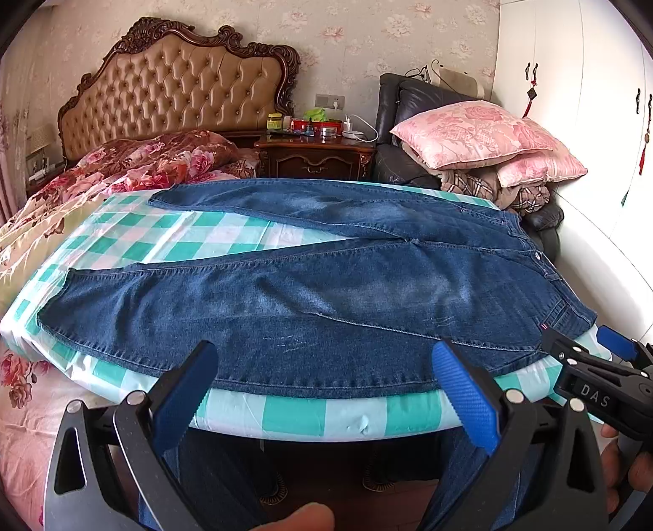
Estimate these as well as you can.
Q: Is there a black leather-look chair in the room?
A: Yes, there is.
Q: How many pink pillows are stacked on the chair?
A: Two pillows
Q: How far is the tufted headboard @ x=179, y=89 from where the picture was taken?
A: 1.211 m
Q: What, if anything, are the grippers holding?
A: The grippers are not holding anything.
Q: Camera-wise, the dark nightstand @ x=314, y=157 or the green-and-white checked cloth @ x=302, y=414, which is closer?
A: The green-and-white checked cloth
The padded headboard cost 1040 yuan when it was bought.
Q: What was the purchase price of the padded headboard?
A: 1040 yuan
